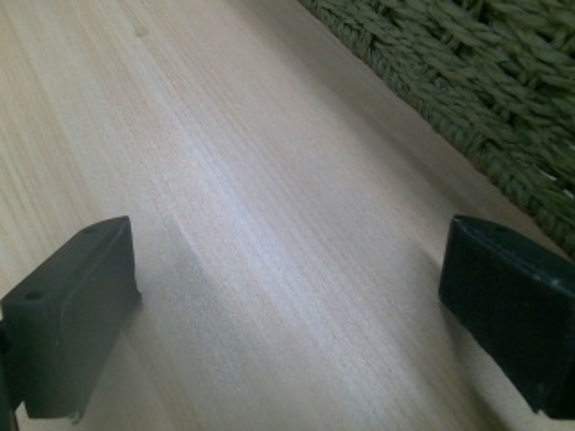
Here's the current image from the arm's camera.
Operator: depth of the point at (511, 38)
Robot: 98 millimeters
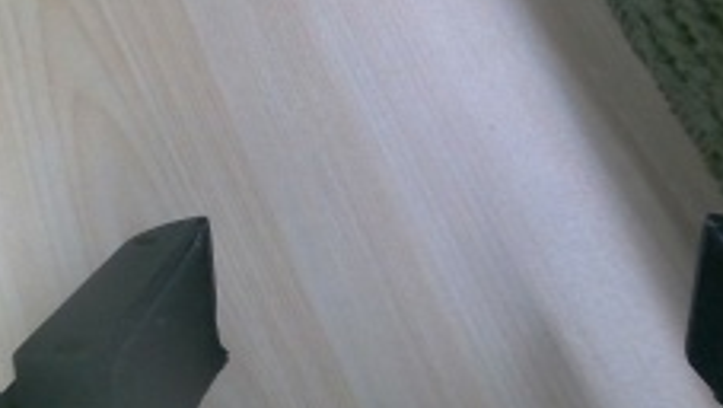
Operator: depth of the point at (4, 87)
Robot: 207 millimeters
